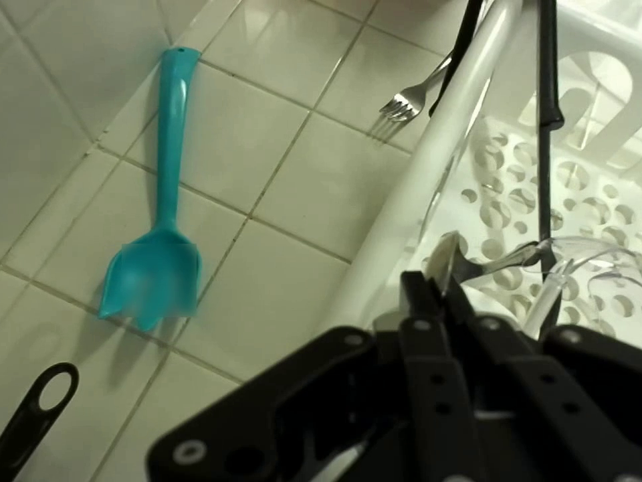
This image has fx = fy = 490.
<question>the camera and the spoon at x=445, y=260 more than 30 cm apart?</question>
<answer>Nope</answer>
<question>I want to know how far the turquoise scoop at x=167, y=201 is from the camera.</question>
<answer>36.9 cm</answer>
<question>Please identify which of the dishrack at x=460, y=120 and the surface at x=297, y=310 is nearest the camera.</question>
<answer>The dishrack at x=460, y=120</answer>
